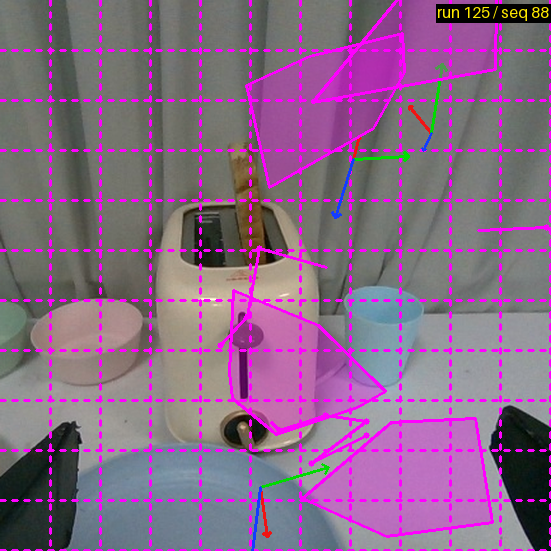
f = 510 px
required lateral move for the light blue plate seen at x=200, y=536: left
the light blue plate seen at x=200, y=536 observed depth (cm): 36
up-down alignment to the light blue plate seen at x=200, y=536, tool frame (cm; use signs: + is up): -25
